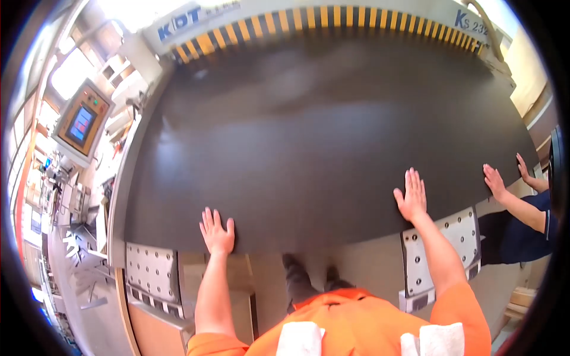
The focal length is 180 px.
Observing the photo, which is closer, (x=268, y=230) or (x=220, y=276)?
(x=220, y=276)

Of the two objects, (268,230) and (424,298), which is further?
(268,230)

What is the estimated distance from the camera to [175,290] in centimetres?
49.8

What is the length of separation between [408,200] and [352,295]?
0.352 m

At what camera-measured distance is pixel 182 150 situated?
92.5 centimetres

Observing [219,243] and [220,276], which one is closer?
[220,276]

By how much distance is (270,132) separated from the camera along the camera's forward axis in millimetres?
1286

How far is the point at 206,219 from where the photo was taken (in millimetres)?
560

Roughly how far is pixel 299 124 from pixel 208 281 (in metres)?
1.140

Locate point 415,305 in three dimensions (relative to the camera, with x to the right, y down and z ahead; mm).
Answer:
(424, 433, 356)

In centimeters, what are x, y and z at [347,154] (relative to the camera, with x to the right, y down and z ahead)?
(42.5, -12.8, 120.4)

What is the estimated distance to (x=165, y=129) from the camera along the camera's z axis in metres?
0.877

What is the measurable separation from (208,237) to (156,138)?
2.350 feet

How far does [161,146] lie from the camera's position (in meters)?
0.826

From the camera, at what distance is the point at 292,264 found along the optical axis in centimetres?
132.4

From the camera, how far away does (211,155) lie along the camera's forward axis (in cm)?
114.2

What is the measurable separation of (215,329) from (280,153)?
3.880ft

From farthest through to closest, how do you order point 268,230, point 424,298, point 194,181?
1. point 268,230
2. point 194,181
3. point 424,298

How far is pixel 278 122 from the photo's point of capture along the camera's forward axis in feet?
4.208

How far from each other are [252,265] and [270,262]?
15.9 centimetres

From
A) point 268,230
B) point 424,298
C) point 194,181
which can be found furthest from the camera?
point 268,230

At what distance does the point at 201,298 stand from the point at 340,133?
1.214 metres

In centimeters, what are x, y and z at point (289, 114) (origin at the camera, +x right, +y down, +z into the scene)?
(2.3, -44.1, 132.5)
